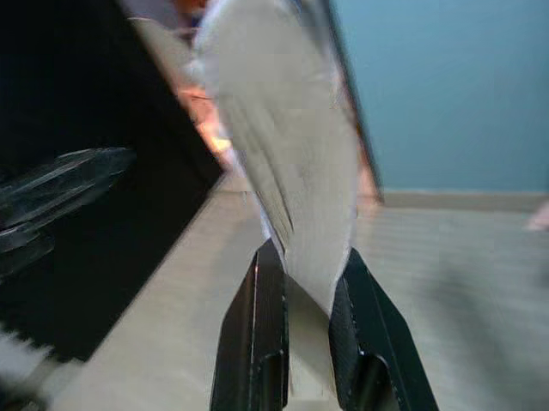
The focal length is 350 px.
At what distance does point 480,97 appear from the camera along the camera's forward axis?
2.790 feet

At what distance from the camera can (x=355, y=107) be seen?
995mm

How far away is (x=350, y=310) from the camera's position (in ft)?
0.228

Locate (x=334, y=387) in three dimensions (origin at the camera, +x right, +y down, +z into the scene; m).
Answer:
(0.014, 0.042, 0.081)

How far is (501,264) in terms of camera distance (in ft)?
3.050

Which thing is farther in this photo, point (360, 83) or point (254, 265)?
point (360, 83)

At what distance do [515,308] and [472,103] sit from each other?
1.705 feet

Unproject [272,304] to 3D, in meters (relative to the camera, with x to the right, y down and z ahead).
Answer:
(0.000, 0.020, 0.069)

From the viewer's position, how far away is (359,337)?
0.066 meters

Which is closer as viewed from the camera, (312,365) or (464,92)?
(312,365)

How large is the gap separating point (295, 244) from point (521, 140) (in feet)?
3.420

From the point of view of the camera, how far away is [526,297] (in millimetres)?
859

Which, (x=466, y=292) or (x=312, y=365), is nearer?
(x=312, y=365)

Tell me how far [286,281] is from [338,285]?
11mm

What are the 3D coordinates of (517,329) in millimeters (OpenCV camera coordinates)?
(583, 298, 833)

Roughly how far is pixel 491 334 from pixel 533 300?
13.2 centimetres

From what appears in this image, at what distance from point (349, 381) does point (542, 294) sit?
3.373 ft

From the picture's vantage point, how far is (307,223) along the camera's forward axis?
0.237ft

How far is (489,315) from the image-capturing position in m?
0.864

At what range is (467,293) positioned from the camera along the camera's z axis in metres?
0.915

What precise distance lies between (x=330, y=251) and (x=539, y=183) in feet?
3.726
